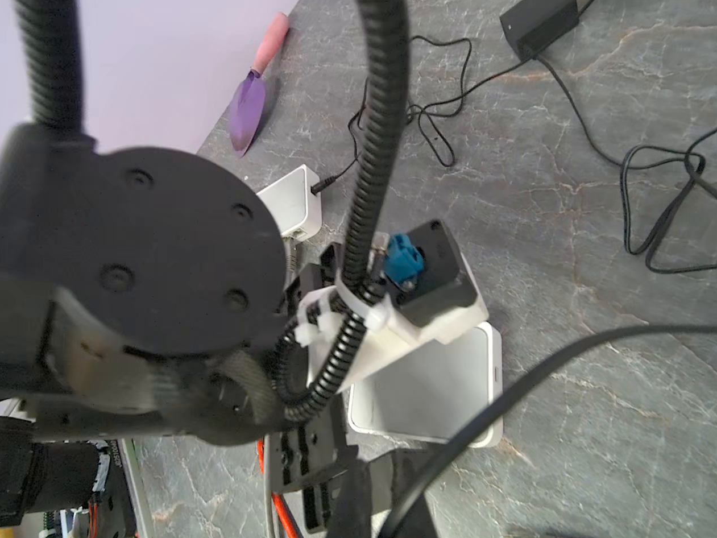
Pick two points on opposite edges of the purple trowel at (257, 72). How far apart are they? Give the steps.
Physical size ≈ 19.1 cm
Edges: (234, 148), (274, 18)
Size in the image = sqrt((274 - 234)^2 + (148 - 18)^2) = 136 px
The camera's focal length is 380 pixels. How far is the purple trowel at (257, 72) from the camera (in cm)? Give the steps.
Distance = focal length * physical size / size in the image = 380 * 19.1 / 136 = 53.4 cm
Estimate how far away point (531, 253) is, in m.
0.27
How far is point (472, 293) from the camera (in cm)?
15.3
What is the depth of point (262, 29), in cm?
62.2
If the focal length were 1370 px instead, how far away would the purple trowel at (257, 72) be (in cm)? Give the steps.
Distance = focal length * physical size / size in the image = 1370 * 19.1 / 136 = 192.4 cm
